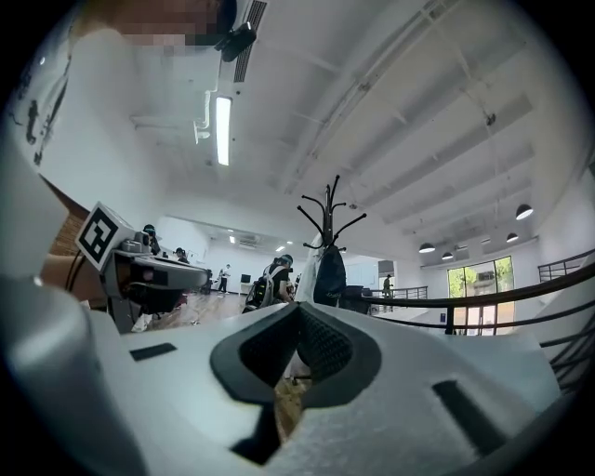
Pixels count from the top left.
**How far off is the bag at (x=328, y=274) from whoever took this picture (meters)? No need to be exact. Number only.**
0.59

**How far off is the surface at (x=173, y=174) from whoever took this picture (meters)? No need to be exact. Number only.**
2.74

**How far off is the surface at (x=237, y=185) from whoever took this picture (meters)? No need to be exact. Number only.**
3.39

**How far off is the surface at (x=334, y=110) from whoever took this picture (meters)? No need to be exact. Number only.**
1.65

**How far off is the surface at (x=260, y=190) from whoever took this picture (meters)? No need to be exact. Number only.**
3.61

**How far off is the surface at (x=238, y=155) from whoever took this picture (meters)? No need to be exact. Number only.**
2.64

